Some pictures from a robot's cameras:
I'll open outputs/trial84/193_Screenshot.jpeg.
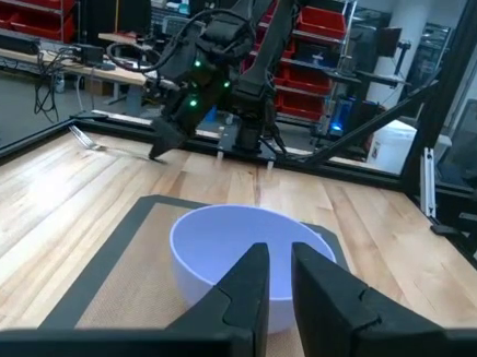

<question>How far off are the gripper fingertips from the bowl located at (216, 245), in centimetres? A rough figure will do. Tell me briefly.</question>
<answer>roughly 27 centimeters</answer>
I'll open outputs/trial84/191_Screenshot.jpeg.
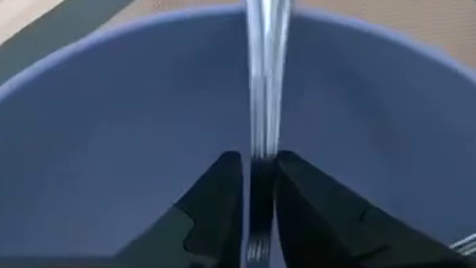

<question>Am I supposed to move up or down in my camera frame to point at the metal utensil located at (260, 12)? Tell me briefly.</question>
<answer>Move up in the image.</answer>
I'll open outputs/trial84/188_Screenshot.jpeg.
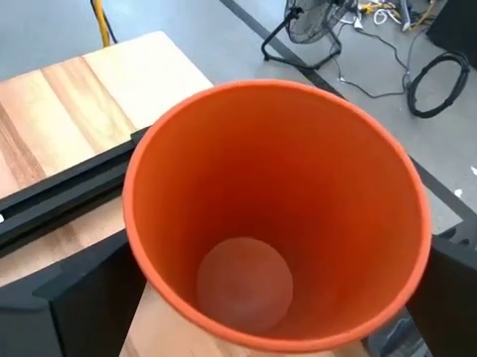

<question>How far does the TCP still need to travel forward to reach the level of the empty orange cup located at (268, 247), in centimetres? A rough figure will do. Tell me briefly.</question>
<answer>Looks like 5 centimeters.</answer>
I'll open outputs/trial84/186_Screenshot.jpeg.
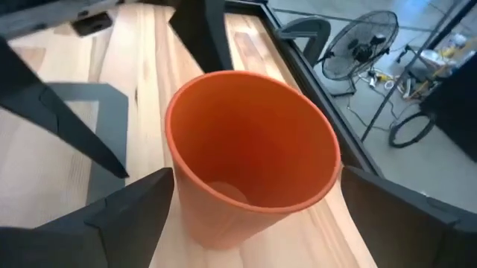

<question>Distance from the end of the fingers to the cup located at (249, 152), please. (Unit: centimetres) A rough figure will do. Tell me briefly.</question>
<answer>My estimate: 5 centimeters.</answer>
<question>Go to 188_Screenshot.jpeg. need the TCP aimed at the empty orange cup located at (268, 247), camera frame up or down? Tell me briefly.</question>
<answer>Direction: down.</answer>
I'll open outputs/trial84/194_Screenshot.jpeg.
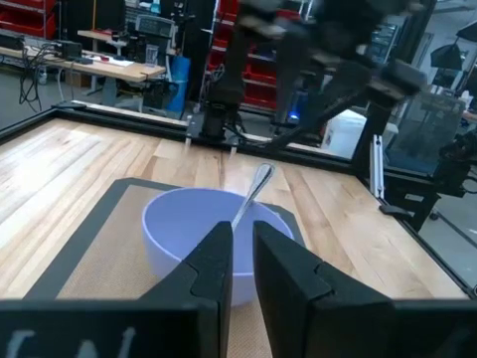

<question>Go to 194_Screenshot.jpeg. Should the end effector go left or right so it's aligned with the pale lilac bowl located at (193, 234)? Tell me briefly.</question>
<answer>Left for the pale lilac bowl located at (193, 234).</answer>
